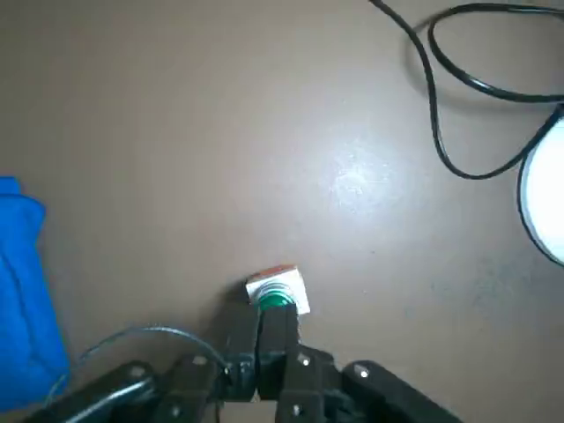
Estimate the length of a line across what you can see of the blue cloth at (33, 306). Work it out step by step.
Actual size: about 15.5 cm
Endpoints: (33, 200), (33, 401)
Size in pixels = 401 - 200 = 201 px
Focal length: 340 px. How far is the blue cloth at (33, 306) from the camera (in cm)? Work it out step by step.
Depth = focal length * actual size / size in pixels = 340 * 15.5 / 201 = 26.2 cm
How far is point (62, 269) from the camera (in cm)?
27.5
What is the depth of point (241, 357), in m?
0.11
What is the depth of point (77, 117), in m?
0.27
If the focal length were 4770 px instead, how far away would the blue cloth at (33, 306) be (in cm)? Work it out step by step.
Depth = focal length * actual size / size in pixels = 4770 * 15.5 / 201 = 367.8 cm
